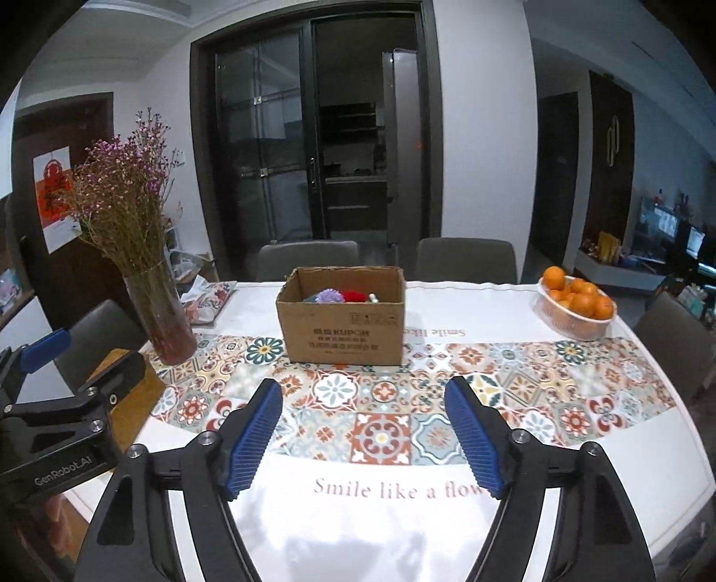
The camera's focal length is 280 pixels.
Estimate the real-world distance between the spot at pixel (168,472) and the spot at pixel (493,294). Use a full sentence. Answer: The Euclidean distance from the spot at pixel (168,472) to the spot at pixel (493,294) measures 0.84m.
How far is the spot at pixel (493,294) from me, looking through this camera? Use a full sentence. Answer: The camera sees the spot at pixel (493,294) at a depth of 0.76m.
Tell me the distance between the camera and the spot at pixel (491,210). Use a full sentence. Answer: Along the camera's viewing axis, the spot at pixel (491,210) is 1.42m out.
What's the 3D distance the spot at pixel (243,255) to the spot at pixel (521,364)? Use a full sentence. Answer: distance from the spot at pixel (243,255) to the spot at pixel (521,364) is roughly 1.91m
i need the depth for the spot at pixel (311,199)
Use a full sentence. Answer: Along the camera's viewing axis, the spot at pixel (311,199) is 1.60m out.
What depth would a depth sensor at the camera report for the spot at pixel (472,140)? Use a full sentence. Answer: The range from the camera to the spot at pixel (472,140) is 1.23m.
